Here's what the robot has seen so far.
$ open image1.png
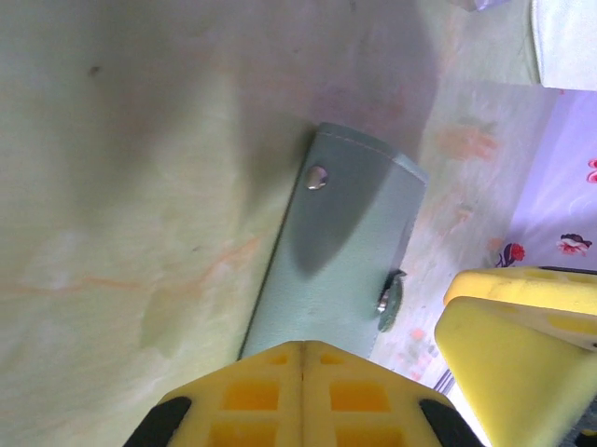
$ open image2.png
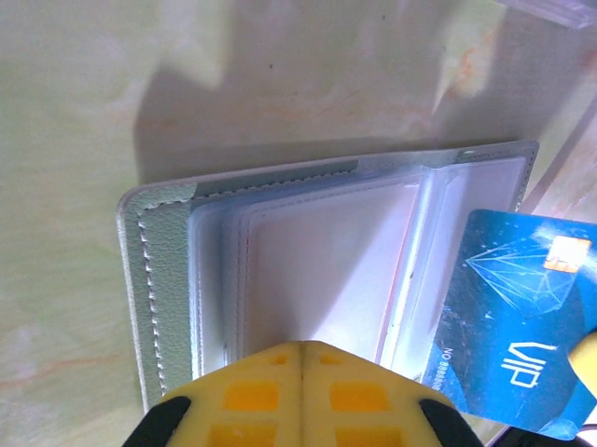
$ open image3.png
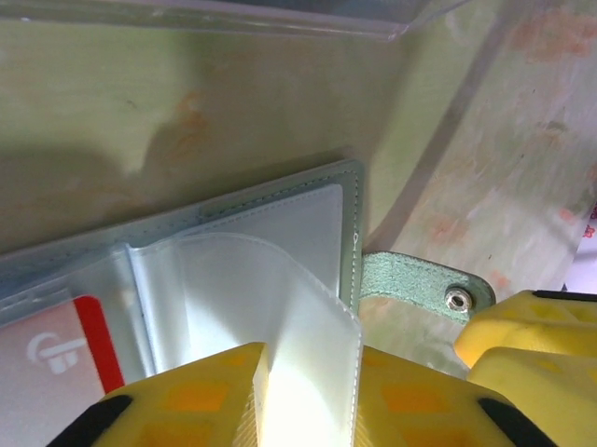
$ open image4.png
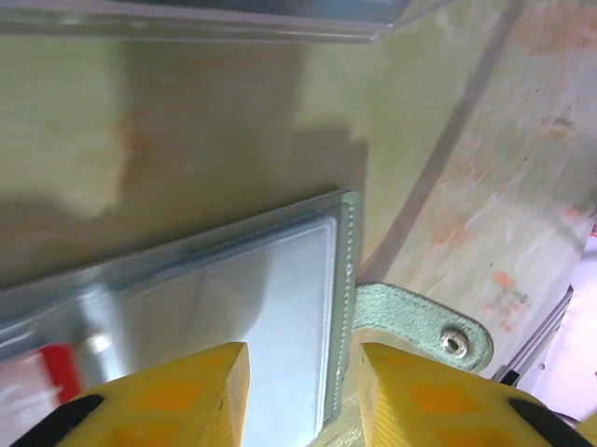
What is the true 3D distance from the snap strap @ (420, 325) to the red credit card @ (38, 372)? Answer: about 11.3 centimetres
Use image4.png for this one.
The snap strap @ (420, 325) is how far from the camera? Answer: about 13.2 centimetres
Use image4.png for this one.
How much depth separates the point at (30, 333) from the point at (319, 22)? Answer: about 2.6 centimetres
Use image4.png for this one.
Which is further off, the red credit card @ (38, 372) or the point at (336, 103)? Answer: the point at (336, 103)
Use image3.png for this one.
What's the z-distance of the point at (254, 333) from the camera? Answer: about 10.3 centimetres
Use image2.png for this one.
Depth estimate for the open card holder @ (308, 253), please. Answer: about 8.4 centimetres
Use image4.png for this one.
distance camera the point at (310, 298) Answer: about 11.1 centimetres
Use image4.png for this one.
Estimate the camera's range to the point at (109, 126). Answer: about 6.7 centimetres
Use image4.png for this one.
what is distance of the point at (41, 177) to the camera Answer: about 6.2 centimetres
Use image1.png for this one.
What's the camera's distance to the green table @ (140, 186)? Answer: about 7.2 centimetres
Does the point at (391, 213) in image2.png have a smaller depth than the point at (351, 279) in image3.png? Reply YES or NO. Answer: YES
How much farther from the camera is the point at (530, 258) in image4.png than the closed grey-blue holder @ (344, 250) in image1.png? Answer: 21.1 centimetres
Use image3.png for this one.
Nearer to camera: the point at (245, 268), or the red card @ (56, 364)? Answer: the red card @ (56, 364)
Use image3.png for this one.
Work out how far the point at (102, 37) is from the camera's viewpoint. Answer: about 6.6 centimetres
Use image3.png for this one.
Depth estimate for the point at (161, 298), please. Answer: about 8.3 centimetres
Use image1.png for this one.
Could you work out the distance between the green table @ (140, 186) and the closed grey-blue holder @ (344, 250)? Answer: about 5.7 centimetres
